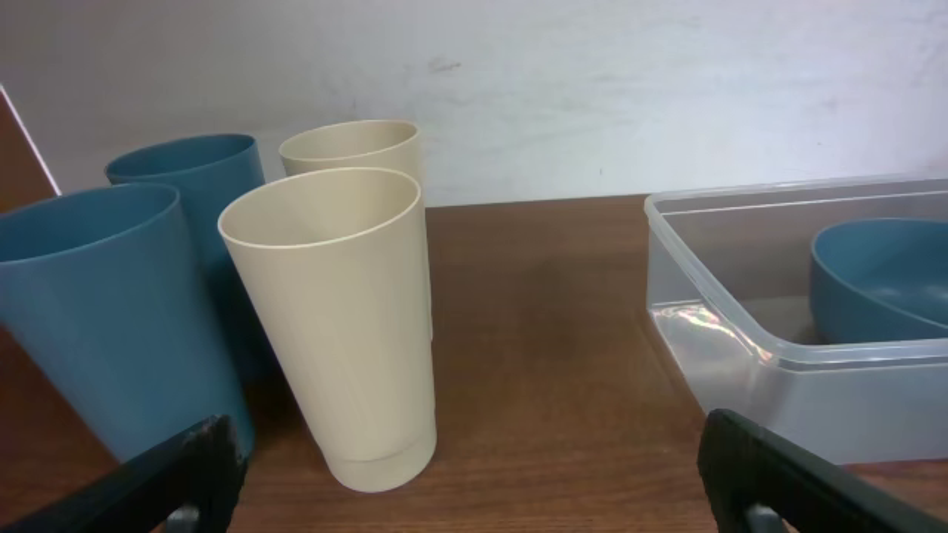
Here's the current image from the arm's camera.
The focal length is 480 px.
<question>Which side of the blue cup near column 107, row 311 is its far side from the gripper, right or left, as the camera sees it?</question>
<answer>Left</answer>
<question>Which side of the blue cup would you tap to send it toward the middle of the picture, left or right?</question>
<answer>Left</answer>
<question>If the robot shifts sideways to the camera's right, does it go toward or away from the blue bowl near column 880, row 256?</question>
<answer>Toward</answer>
